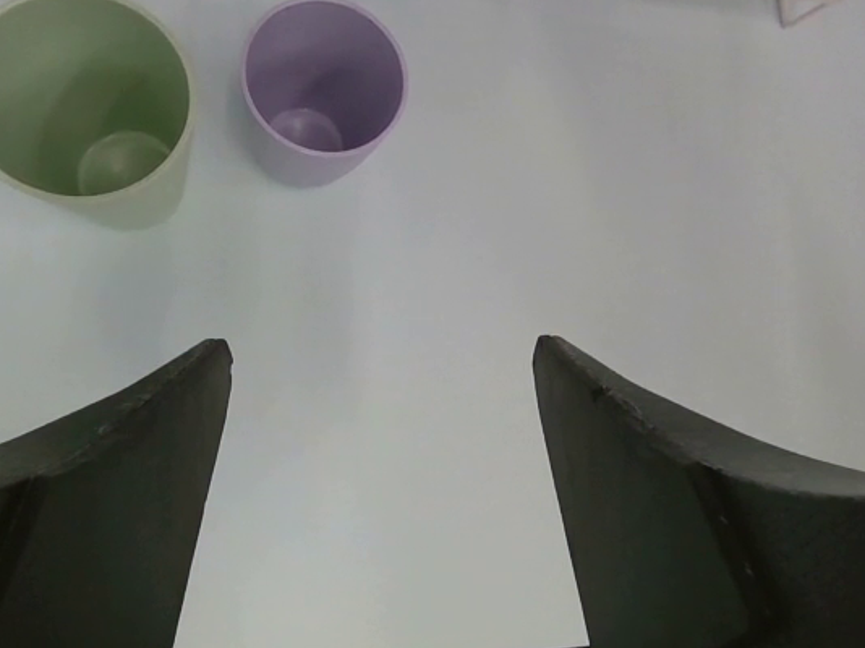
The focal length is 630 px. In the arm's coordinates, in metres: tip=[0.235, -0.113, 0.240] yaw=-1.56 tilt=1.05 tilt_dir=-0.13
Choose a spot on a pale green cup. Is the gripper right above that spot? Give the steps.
Pale green cup: at (75, 102)
Spot straight below the gripper: (292, 366)
Gap right in the image ≈ -0.115 m
Gap up in the image ≈ 0.131 m
Image right, in the arm's axes = (cos(yaw), sin(yaw)) = (cos(-1.56), sin(-1.56)) = (0.011, -1.000)
Image up, in the arm's axes = (-sin(yaw), cos(yaw)) = (1.000, 0.011)
Move = gap right × image right + gap up × image up = -0.115 × (0.011, -1.000) + 0.131 × (1.000, 0.011) = (0.130, 0.116) m
New position = tip + move = (0.235, -0.113) + (0.130, 0.116) = (0.365, 0.003) m
Length of the move = √(0.130² + 0.116²) = 0.174 m
Lined up (within 0.02 m)? 0.174 ≥ 0.02, so no
